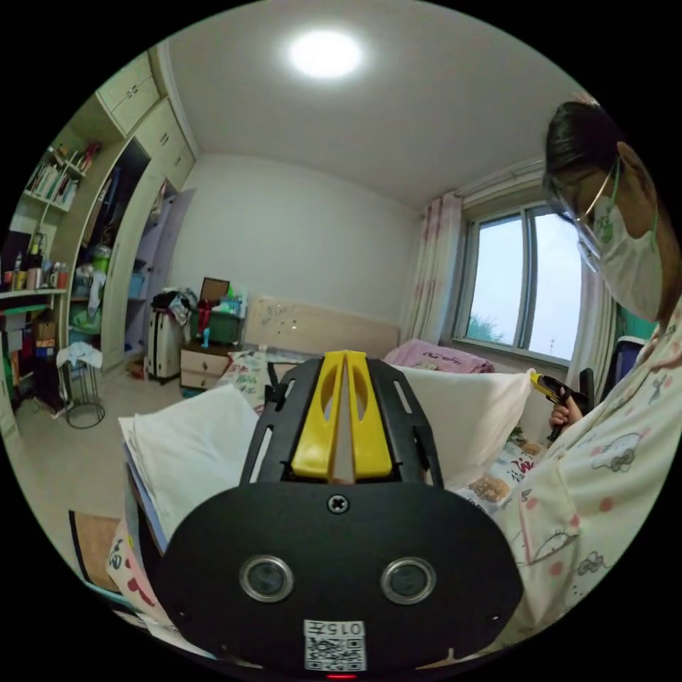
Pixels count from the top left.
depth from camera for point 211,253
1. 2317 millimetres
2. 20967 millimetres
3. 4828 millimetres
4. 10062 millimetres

1

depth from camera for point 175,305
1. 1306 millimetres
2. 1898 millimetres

2

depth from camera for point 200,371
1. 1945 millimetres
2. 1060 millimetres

1

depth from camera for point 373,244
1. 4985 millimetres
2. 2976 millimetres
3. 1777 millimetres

2

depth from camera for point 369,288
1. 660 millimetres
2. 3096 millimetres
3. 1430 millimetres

2

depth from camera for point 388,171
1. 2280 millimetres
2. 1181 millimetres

1

